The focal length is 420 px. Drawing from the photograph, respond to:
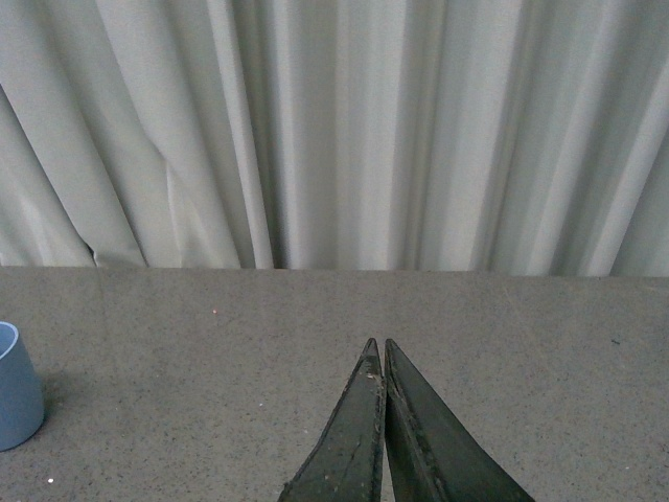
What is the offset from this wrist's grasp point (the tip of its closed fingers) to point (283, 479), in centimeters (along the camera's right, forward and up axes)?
(-5.4, 26.9, -17.7)

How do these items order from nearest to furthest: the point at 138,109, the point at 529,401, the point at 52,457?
the point at 52,457 → the point at 529,401 → the point at 138,109

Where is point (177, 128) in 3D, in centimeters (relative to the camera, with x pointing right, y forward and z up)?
(-20.6, 54.0, 16.7)

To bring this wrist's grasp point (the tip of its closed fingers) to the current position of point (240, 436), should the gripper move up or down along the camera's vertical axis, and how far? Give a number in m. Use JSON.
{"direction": "down", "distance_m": 0.156}

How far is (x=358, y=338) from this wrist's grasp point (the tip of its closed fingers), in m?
0.439

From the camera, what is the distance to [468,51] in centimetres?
52.9

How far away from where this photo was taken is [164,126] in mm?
535

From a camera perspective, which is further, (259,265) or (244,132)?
(259,265)

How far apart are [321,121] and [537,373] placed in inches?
16.91

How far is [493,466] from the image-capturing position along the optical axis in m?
0.064

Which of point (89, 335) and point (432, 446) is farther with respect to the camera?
point (89, 335)

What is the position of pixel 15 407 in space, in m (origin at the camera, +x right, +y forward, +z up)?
(-0.296, 0.382, -0.140)

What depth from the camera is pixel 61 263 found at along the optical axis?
27.05 inches

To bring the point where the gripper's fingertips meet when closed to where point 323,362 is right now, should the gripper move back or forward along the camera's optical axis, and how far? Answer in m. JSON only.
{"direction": "forward", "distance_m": 0.394}

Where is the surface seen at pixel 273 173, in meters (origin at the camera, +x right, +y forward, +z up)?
(-0.093, 0.630, 0.125)

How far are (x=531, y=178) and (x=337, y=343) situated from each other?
1.267 feet

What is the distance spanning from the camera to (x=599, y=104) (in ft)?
1.764

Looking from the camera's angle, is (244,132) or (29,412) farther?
(244,132)

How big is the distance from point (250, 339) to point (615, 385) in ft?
1.407

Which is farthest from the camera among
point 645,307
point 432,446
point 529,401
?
point 645,307

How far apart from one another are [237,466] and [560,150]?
1.839 ft

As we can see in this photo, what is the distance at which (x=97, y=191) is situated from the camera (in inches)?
23.48

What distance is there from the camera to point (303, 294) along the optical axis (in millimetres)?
617

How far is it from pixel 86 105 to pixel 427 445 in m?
0.651

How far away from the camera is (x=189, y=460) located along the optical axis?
386mm

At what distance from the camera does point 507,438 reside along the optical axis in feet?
1.329

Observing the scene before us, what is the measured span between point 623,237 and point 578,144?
0.612ft
